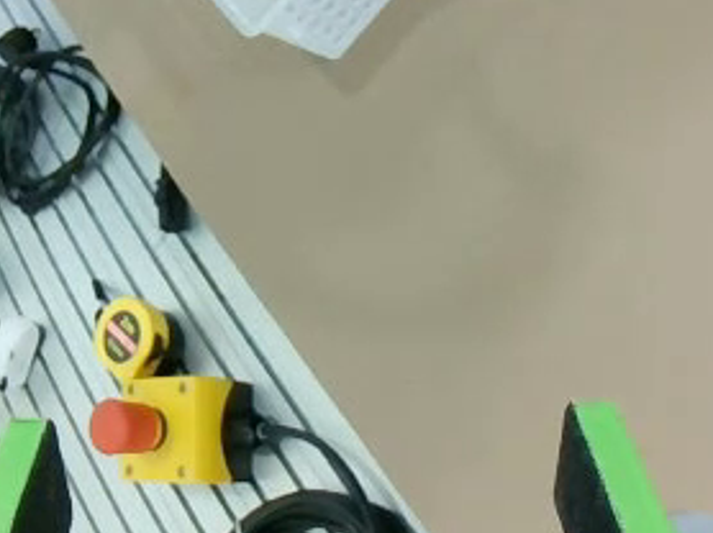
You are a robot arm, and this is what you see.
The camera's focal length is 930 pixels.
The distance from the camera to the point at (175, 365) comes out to 27.6 in.
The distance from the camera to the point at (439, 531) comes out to 16.6 in.
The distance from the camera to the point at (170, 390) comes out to 24.6 in.
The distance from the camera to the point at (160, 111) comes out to 22.0 in.
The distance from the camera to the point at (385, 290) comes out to 18.0 in.
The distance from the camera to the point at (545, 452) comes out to 15.8 in.
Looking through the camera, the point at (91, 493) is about 28.6 in away.
